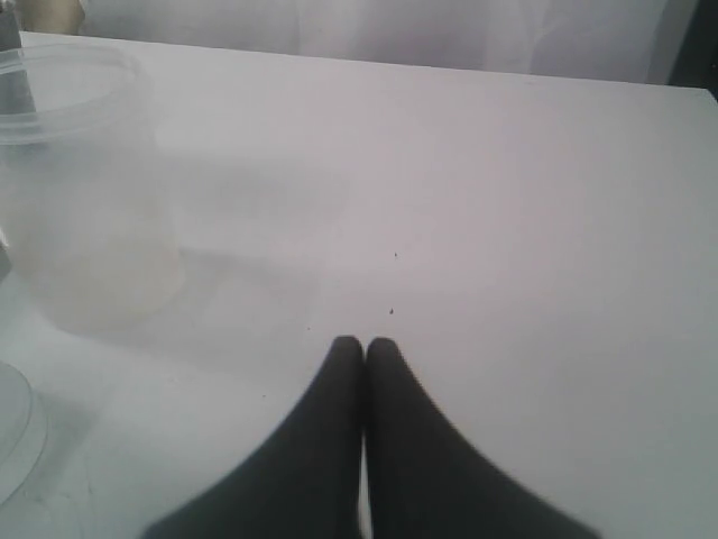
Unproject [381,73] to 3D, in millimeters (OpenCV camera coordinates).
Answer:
(30, -215, 693)

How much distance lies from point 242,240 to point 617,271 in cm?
26.4

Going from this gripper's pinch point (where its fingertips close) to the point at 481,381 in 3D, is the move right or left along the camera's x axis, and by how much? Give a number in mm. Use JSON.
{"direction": "right", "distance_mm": 66}

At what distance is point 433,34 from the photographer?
2.353 ft

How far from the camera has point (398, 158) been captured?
51.2 centimetres

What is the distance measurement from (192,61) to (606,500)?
0.662 m

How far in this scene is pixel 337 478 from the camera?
6.8 cm

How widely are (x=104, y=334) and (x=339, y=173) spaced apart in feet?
0.779

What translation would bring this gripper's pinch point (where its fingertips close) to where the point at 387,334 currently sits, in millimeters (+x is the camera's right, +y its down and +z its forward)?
(16, 19, 211)

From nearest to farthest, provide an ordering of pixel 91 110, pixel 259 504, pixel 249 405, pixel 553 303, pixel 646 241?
pixel 259 504, pixel 91 110, pixel 249 405, pixel 553 303, pixel 646 241

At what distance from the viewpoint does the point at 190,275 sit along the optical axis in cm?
37.1

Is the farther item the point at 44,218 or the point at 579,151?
the point at 579,151

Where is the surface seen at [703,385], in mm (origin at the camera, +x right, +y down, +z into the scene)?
(189, 77, 305)

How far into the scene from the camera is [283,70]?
695 mm

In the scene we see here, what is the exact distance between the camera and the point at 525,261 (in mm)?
391

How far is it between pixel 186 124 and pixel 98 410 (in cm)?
34.6

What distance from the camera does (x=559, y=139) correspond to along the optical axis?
55.1 cm

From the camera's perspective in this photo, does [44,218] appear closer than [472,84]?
Yes

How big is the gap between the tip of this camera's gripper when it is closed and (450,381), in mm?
194

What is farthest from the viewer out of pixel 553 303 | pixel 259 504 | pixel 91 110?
pixel 553 303

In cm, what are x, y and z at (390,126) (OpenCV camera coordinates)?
(3.4, -12.2, 56.8)

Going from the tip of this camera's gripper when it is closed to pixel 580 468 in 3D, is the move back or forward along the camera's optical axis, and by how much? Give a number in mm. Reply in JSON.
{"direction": "forward", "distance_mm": 144}

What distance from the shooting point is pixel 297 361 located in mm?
313

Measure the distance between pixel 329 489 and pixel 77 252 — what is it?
258 millimetres

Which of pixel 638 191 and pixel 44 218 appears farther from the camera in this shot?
pixel 638 191

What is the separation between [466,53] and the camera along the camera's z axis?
2.379ft

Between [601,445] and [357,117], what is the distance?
0.406m
